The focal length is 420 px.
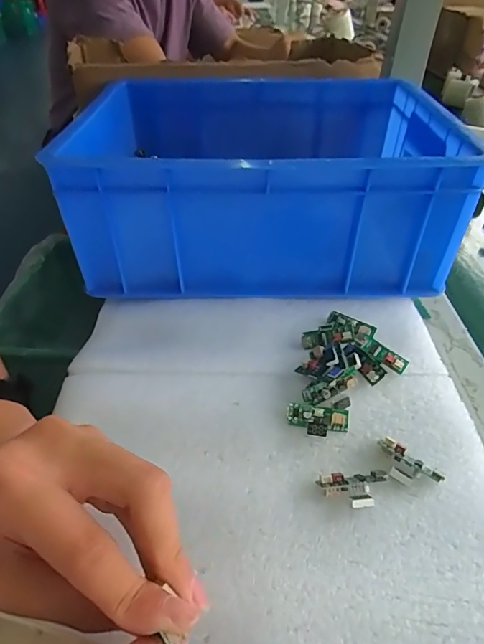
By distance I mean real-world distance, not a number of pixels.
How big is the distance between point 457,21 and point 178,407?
1.567m

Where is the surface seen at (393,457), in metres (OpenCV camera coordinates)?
(0.089, 0.080, 0.247)

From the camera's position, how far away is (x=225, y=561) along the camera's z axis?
8.21 inches

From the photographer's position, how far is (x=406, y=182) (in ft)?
1.005

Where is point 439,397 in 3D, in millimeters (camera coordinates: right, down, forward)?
(134, 52, 287)

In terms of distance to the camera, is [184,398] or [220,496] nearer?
[220,496]

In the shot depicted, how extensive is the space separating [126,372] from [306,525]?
16.2 cm

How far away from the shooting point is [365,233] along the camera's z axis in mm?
351

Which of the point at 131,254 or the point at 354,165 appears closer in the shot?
the point at 354,165

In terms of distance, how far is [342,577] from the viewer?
0.203 meters

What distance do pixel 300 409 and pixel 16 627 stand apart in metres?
0.177

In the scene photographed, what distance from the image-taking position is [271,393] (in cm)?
29.1

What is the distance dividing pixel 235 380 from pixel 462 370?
196mm

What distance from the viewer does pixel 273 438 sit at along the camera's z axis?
0.264 metres

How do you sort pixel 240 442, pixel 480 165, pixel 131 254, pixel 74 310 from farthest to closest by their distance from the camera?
1. pixel 74 310
2. pixel 131 254
3. pixel 480 165
4. pixel 240 442

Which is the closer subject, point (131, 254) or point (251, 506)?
point (251, 506)

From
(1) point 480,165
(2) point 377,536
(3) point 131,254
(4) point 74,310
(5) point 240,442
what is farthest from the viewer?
(4) point 74,310

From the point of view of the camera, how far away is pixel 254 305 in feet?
1.223

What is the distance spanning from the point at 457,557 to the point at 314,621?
0.264 feet

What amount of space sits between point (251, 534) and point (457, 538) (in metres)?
0.107

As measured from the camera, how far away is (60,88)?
1.061 m

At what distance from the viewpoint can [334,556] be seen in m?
0.210

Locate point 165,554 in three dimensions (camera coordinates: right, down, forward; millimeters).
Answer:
(-29, 87, 157)
